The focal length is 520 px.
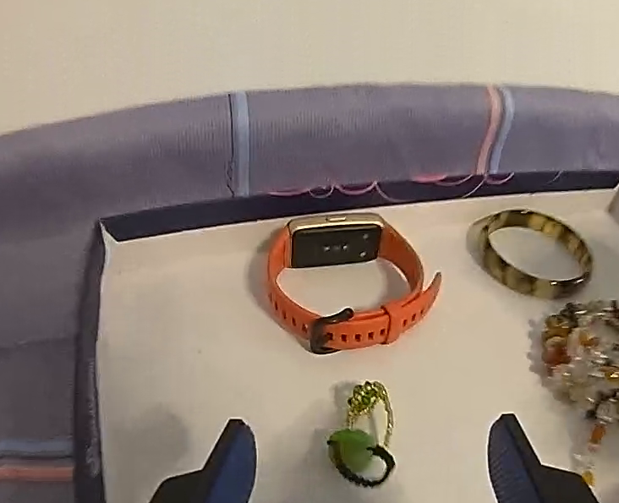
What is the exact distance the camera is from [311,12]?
10.94 inches

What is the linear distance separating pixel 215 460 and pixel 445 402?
0.113m

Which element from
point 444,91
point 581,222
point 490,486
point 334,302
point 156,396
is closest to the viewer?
point 490,486

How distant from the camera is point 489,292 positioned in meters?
0.230

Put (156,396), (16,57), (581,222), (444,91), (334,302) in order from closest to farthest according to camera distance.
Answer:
(156,396), (334,302), (16,57), (581,222), (444,91)

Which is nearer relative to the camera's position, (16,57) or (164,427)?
(164,427)

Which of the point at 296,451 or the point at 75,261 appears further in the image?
the point at 75,261

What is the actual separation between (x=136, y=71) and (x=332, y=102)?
0.116 m

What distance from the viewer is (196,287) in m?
0.227

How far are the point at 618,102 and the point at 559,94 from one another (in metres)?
0.064

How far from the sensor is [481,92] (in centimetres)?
32.0

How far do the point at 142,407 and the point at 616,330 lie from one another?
7.98 inches

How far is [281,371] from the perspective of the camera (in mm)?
194

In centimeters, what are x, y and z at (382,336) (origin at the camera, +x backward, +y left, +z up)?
(-20.0, -2.8, -3.3)

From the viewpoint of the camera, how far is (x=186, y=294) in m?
0.224

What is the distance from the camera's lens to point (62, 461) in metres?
0.162

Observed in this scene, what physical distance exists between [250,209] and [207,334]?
6.1cm

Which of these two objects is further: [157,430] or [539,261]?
[539,261]

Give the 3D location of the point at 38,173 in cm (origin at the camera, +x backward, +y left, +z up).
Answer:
(-26.1, 15.2, 4.6)

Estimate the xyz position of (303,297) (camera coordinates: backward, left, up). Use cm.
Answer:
(-22.4, 0.3, -2.0)

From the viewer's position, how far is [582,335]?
7.90 inches

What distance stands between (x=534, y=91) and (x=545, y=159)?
0.167ft

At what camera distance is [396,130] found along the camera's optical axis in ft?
1.015
